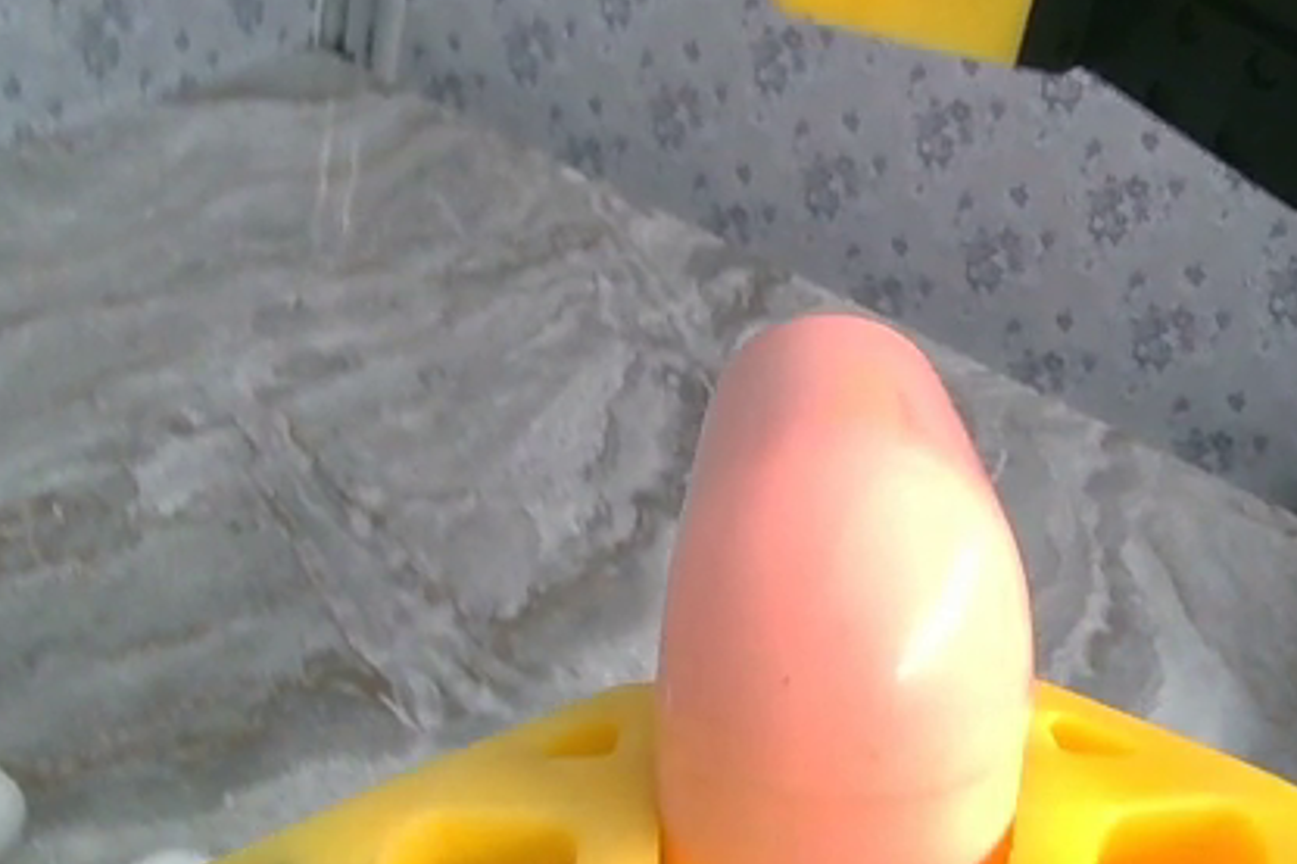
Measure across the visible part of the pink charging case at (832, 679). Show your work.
True span ≈ 2.1 cm
Edge pixels: (659, 679), (1033, 679)
Apparent span = 1033 - 659 = 374 px
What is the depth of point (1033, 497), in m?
0.637
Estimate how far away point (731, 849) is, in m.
0.063
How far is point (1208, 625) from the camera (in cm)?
59.2
